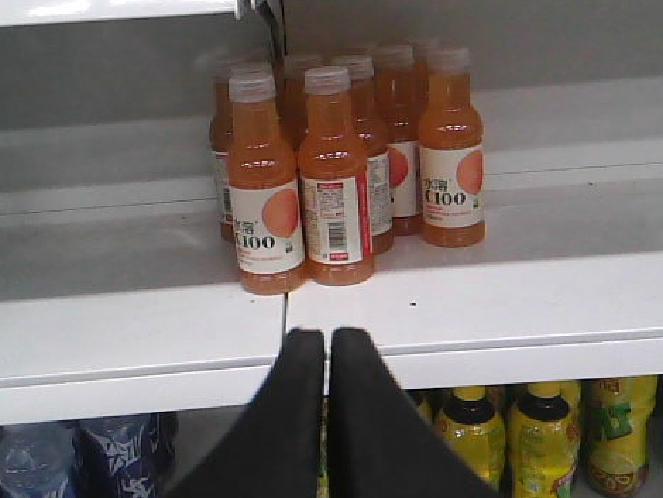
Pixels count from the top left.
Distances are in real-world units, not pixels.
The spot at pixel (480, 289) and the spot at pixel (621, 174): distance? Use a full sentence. A straight line from the spot at pixel (480, 289) to the spot at pixel (621, 174) would be 337 millimetres long.
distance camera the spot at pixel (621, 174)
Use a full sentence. The camera is separated from the spot at pixel (621, 174) by 846 millimetres.
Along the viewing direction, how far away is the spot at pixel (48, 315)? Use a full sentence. The camera sees the spot at pixel (48, 315) at a depth of 642 millimetres.
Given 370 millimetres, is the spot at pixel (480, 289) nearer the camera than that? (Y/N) N.
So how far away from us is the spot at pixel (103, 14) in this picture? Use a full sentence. The scene depth at the spot at pixel (103, 14) is 426 millimetres.
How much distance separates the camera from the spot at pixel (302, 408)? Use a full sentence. The spot at pixel (302, 408) sits 90 millimetres from the camera.
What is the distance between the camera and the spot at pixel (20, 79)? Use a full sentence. The camera sees the spot at pixel (20, 79) at a depth of 795 millimetres.
